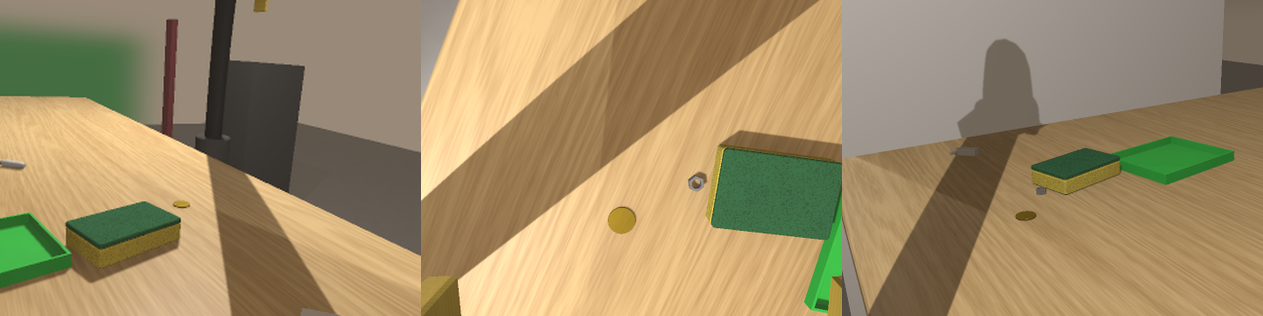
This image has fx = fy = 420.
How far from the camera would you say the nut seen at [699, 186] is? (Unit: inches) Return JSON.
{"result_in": 14.9}
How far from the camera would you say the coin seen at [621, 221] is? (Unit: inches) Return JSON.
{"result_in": 15.1}
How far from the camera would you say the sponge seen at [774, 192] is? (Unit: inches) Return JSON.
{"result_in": 14.1}
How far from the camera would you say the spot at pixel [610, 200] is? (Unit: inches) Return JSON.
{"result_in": 15.0}
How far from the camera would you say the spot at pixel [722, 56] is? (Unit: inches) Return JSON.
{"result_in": 14.3}
